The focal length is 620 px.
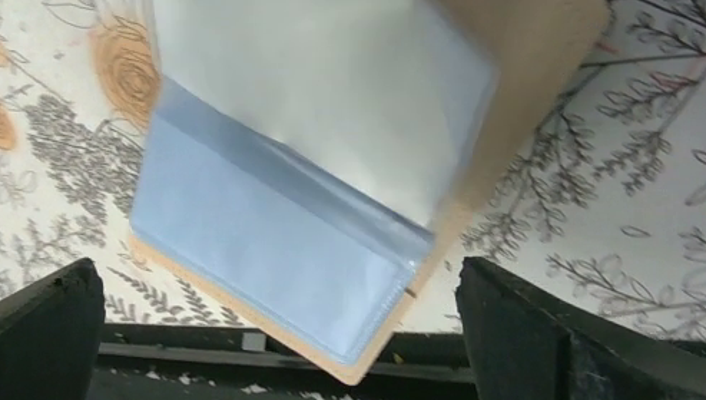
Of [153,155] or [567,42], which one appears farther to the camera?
[153,155]

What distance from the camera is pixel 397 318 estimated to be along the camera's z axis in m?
0.204

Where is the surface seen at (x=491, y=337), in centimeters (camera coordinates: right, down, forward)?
(2.8, 2.8, 13.1)

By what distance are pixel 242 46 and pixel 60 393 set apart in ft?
0.307

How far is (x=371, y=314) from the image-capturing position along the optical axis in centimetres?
20.2

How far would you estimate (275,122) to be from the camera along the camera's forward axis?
0.175 m

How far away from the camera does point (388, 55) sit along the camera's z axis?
145 mm

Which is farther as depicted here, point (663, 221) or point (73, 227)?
point (73, 227)

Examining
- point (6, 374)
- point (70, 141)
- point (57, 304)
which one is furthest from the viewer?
point (70, 141)

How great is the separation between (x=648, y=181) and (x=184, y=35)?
4.74 inches

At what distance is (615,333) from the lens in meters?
0.102

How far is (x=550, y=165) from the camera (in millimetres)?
155

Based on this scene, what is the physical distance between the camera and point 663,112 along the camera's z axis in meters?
0.137

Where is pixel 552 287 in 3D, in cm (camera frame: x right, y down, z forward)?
(5.3, 2.4, 17.4)

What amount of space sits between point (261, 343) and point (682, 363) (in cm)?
19.3

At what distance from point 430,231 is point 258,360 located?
12.3cm

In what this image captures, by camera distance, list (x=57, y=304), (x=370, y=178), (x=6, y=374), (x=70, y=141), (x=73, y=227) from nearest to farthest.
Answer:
(x=6, y=374) → (x=57, y=304) → (x=370, y=178) → (x=70, y=141) → (x=73, y=227)

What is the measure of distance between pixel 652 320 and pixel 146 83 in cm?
16.6

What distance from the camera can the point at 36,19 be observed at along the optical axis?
21.2 cm

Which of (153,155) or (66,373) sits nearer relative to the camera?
(66,373)

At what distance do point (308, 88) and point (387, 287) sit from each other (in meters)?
0.068

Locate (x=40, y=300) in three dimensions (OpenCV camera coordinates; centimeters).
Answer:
(-5.8, 1.9, 10.9)

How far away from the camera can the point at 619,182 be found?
0.149m
